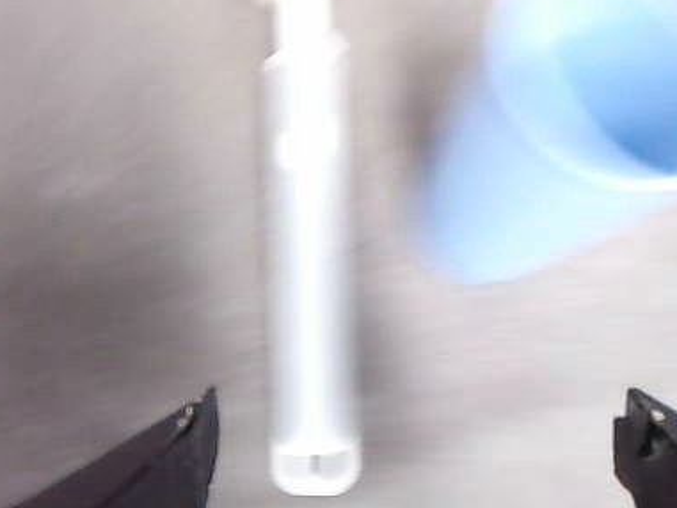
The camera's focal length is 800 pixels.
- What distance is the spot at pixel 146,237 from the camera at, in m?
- The spot at pixel 146,237 sits about 0.292m away.
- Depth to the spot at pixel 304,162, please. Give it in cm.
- Depth: 30.6cm.
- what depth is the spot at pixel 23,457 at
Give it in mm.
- 253mm.
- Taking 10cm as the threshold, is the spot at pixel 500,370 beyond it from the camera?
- yes
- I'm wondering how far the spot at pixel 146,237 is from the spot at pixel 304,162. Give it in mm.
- Roughly 63mm in a straight line.
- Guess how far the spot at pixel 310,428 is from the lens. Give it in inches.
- Somewhere near 11.0in.
